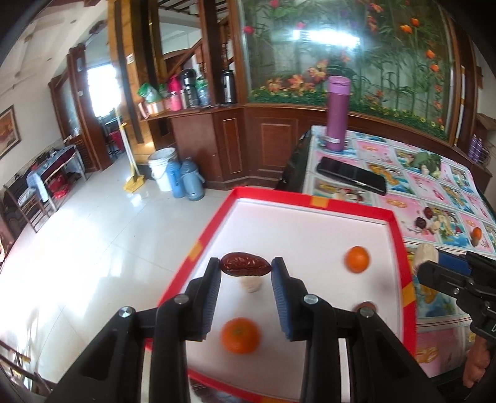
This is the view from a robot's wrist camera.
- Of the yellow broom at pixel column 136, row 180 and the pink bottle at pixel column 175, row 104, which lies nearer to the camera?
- the pink bottle
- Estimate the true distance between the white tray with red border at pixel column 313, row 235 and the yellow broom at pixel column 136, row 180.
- 2211 millimeters
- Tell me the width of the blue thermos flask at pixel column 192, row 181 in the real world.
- 172 millimeters
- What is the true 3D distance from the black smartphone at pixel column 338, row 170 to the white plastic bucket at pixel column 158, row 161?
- 1610 millimeters
